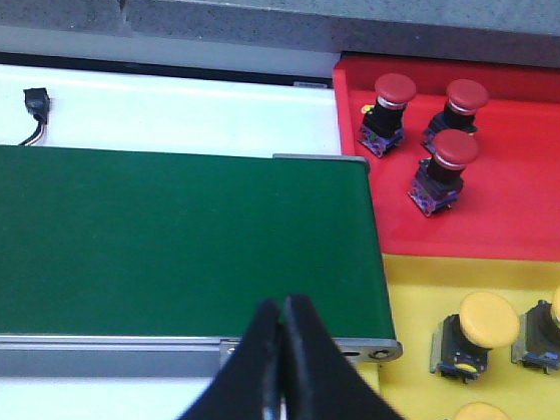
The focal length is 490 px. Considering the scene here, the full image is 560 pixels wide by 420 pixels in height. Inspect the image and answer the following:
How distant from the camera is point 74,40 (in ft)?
1.688

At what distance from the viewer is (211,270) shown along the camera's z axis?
0.328m

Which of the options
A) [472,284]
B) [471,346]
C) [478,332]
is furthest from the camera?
[472,284]

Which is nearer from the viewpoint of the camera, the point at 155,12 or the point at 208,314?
the point at 208,314

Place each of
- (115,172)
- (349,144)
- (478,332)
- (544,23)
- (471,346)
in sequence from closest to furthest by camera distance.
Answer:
1. (478,332)
2. (471,346)
3. (115,172)
4. (349,144)
5. (544,23)

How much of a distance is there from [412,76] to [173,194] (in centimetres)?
31.3

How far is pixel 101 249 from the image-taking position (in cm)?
33.0

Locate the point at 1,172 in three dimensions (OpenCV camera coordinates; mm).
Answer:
(-200, -27, 358)

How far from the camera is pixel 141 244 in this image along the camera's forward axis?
1.098ft

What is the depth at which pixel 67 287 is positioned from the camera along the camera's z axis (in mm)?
311

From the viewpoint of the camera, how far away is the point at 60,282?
12.30 inches

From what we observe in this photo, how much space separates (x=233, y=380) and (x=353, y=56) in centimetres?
48.4

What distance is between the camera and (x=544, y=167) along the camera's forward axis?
503 millimetres

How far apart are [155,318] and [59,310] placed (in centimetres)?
5.7

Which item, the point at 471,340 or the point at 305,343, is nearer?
the point at 305,343

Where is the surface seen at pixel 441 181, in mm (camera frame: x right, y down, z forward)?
(139, -24, 425)

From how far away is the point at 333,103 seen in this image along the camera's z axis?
1.778 feet

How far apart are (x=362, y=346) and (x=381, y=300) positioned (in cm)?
3.5

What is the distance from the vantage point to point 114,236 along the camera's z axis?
0.336 metres

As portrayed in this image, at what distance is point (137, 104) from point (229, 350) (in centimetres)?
30.9

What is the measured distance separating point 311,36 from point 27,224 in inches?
12.38

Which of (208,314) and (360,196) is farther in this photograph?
(360,196)

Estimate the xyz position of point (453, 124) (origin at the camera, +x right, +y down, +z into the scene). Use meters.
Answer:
(0.163, -0.080, 0.463)
